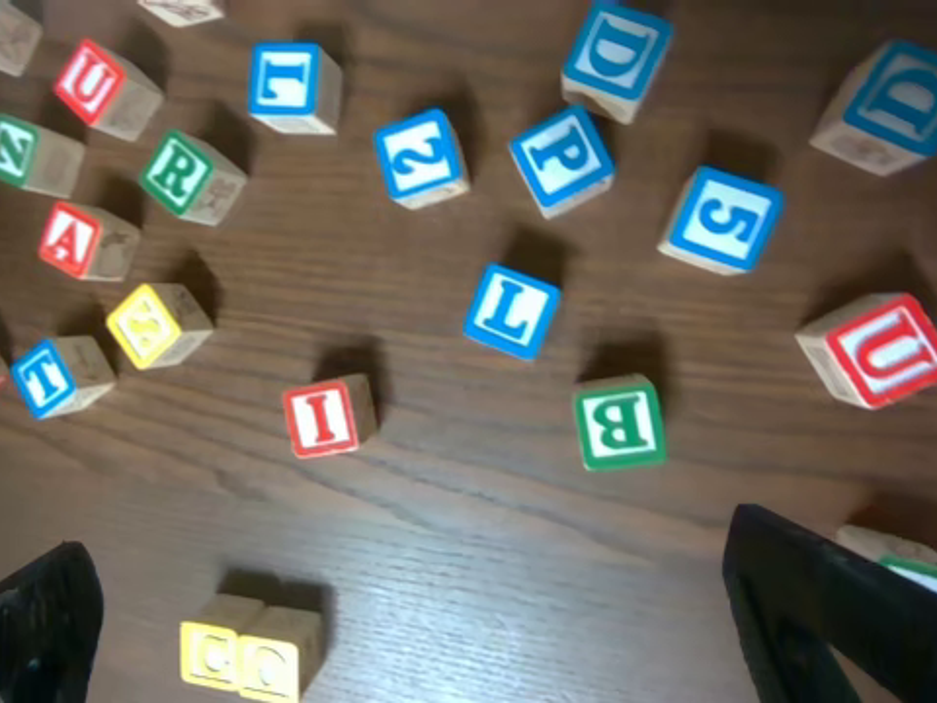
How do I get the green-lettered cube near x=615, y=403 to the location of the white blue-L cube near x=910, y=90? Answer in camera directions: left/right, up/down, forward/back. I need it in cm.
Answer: 8.6 right; 10.5 up; 3.1 back
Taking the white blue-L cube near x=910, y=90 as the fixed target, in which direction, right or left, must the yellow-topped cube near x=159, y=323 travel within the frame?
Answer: right
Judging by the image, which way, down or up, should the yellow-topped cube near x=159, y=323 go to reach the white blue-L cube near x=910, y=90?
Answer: up
